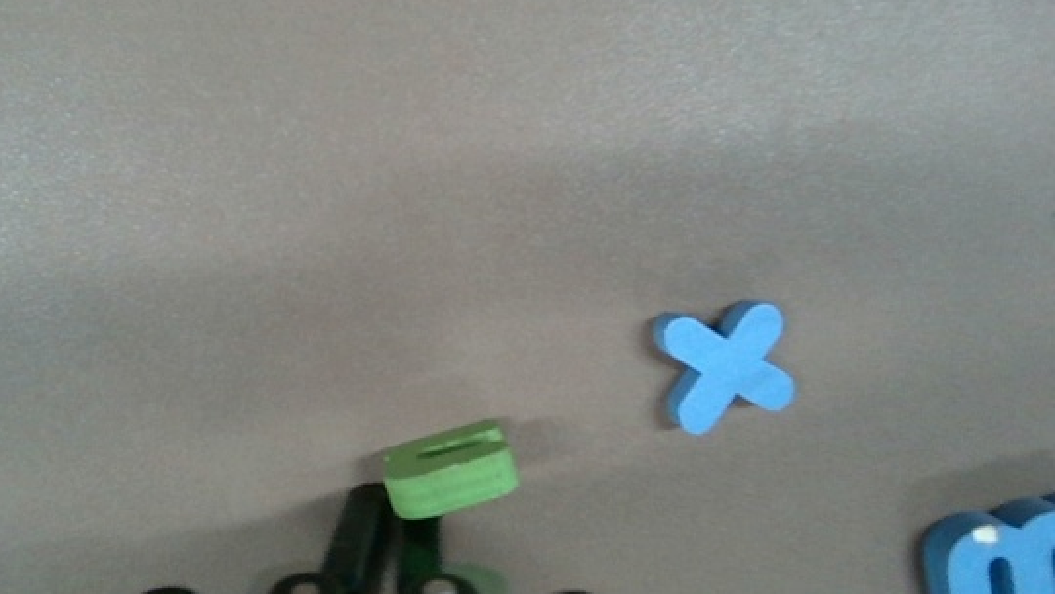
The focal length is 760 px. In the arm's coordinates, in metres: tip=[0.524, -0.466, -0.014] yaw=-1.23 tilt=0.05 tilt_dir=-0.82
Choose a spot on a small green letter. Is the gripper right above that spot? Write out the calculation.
Small green letter: pixel (448, 475)
Spot straight below the gripper: (388, 562)
Error right in the picture ≈ 0.012 m
Error up in the picture ≈ 0.029 m
Picture right, in the arm's axes = (cos(yaw), sin(yaw)) = (cos(-1.23), sin(-1.23)) = (0.334, -0.942)
Picture up, in the arm's axes = (-sin(yaw), cos(yaw)) = (0.942, 0.334)
Move = error right · picture right + error up · picture up = 0.012 · (0.334, -0.942) + 0.029 · (0.942, 0.334) = (0.031, -0.002) m
New position = tip + move = (0.524, -0.466) + (0.031, -0.002) = (0.555, -0.468) m
Length of the move = √(0.031² + (-0.002)²) = 0.031 m
Lined up (within 0.02 m)? 0.031 ≥ 0.02, so no
